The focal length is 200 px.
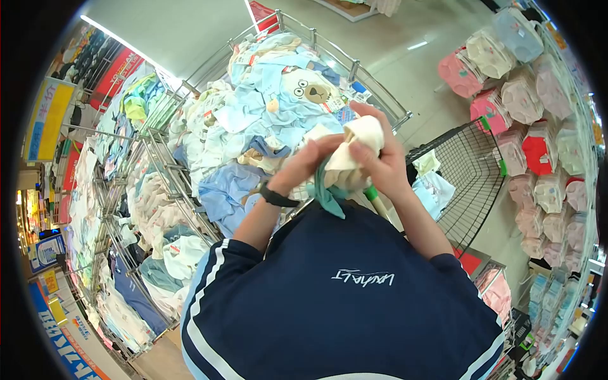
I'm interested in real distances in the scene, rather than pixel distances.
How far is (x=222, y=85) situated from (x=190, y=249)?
2.204ft

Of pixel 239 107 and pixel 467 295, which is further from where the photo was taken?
pixel 239 107

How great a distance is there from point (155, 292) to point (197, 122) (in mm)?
807

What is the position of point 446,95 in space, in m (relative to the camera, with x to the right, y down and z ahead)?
(1.301, -1.062, 1.355)

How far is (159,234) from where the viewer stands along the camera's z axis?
0.602 metres

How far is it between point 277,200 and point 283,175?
0.052m

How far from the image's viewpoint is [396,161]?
24.2cm

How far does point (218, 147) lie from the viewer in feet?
2.049

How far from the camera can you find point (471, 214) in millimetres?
757

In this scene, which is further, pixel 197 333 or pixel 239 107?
pixel 239 107

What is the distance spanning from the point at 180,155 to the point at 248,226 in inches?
22.52

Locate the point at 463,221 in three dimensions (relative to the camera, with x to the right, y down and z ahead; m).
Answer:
(0.762, 0.087, 0.775)

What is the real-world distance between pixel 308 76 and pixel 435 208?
977 mm

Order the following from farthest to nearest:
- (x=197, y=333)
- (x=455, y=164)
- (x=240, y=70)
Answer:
1. (x=455, y=164)
2. (x=240, y=70)
3. (x=197, y=333)

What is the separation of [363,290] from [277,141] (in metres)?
0.539

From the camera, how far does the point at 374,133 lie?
0.228 m

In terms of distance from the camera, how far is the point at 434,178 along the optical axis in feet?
3.268

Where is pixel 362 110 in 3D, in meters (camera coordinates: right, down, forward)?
(0.071, -0.138, 0.255)

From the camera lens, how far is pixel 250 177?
2.121ft

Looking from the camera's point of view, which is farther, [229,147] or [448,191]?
[448,191]

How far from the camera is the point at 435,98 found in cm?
143.2

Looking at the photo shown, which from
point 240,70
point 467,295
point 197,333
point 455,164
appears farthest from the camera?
point 455,164

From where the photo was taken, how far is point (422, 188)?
3.219 ft
